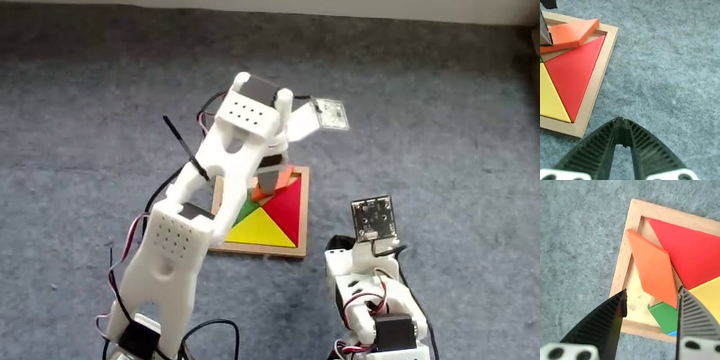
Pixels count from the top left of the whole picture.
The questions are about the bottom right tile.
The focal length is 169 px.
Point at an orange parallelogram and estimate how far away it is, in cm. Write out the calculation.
Position in the image: (653, 268)
Edge pixels: (638, 272), (670, 262)
Apparent size = √((670 − 638)² + (272 − 262)²) = 34 px
True size ≈ 2.6 cm
Distance = focal length × true size / apparent size = 169 × 2.6 / 34 = 12.9 cm
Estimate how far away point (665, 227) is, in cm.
12.1
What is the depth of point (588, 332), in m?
0.09
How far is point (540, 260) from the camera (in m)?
0.15
